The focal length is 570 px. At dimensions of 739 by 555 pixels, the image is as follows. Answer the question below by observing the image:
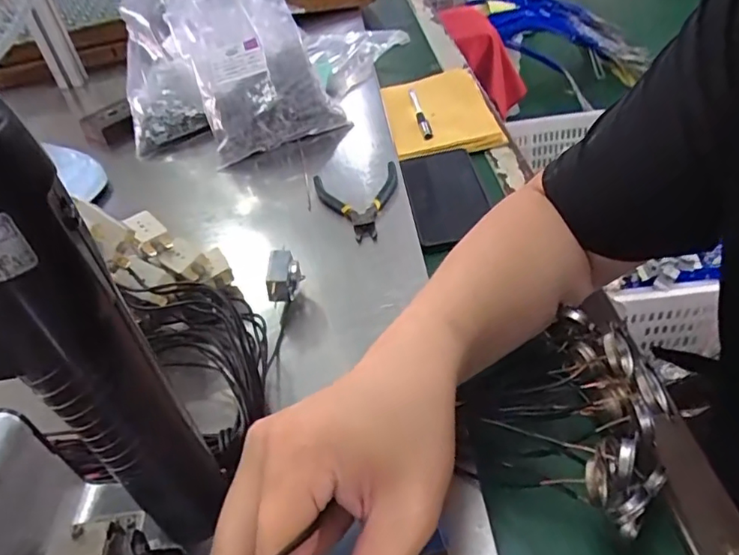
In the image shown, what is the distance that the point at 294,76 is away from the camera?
712 mm

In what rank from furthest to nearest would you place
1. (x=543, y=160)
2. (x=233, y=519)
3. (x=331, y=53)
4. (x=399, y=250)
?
(x=543, y=160) > (x=331, y=53) > (x=399, y=250) > (x=233, y=519)

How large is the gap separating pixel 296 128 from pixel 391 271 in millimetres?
295

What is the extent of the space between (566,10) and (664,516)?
8.588ft

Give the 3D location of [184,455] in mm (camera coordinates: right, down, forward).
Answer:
(-73, 70, 222)

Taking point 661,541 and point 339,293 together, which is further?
point 339,293

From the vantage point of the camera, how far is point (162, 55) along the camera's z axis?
0.79 m

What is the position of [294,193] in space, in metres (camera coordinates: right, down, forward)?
(-0.101, -0.112, 0.759)

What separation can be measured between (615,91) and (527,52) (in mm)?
460

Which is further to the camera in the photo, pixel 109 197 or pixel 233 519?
pixel 109 197

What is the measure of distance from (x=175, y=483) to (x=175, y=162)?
61.6 cm

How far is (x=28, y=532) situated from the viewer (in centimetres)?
24.1

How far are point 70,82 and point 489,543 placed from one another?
1.07m

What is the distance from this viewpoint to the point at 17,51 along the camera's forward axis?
100.0 centimetres

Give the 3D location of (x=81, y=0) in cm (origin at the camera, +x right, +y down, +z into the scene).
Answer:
(-74.1, -71.2, 145.5)

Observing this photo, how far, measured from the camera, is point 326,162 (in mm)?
731

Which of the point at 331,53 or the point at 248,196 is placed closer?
the point at 248,196

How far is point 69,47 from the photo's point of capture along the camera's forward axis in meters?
1.01

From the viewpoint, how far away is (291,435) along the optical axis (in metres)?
0.21

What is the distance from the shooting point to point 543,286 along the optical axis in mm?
366

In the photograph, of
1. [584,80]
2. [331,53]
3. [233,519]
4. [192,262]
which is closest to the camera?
[233,519]

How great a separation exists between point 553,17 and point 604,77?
0.34 meters

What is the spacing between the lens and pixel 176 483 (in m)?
0.22
